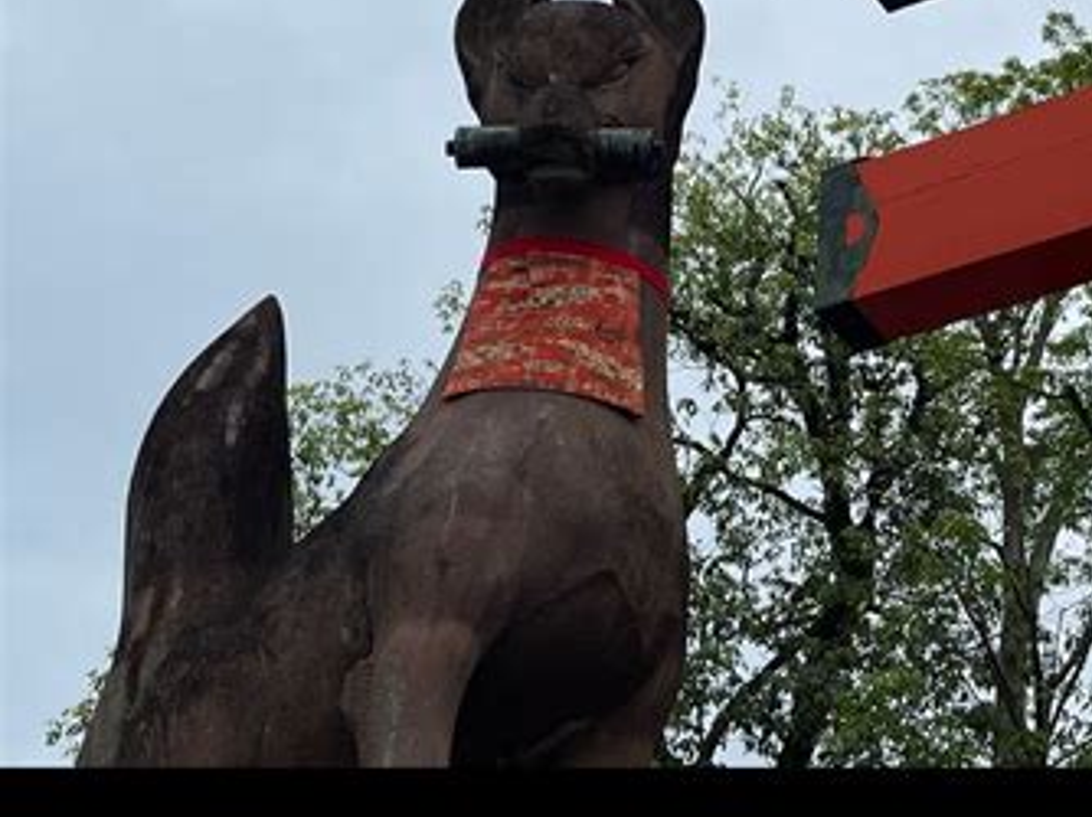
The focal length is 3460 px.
Report the longest visible dimension of the stone key in fox mouth at [560, 155].
Approximately 0.27 m
Taking depth into account, what's the distance between the red and white patterned cloth at [554, 321] and the stone fox statue at [478, 478]?
Approximately 0.27 m
Planning a pinch grasp on the stone key in fox mouth at [560, 155]: how wide is it?
Approximately 0.05 m
What's the actual width across the red and white patterned cloth at [554, 321]?
Approximately 0.26 m
